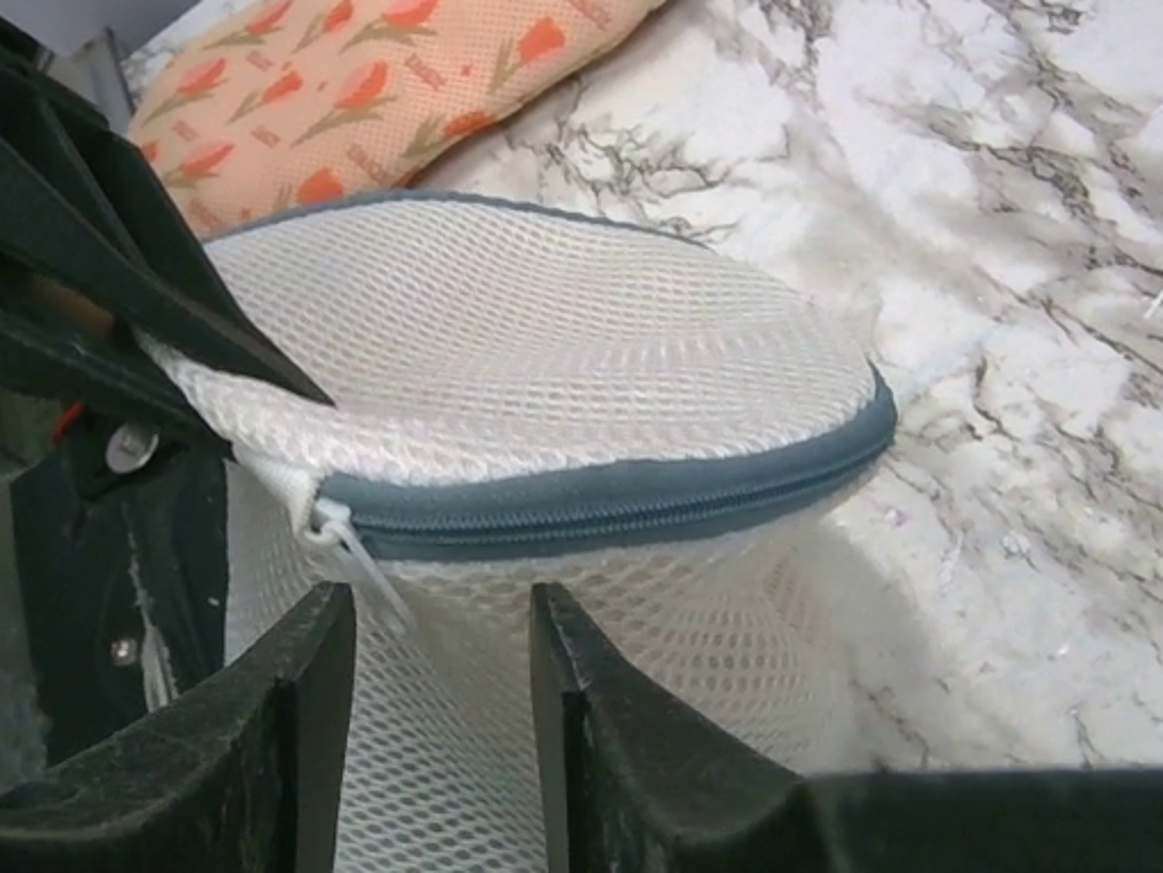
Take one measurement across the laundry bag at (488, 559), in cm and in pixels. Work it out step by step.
Physical size: about 12.8 cm
Opposite edges: (230, 631), (884, 451)
Size in pixels = sqrt((884 - 230)^2 + (631 - 451)^2) = 678 px
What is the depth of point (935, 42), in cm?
37.3
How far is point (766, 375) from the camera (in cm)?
18.0
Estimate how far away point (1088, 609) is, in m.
0.266
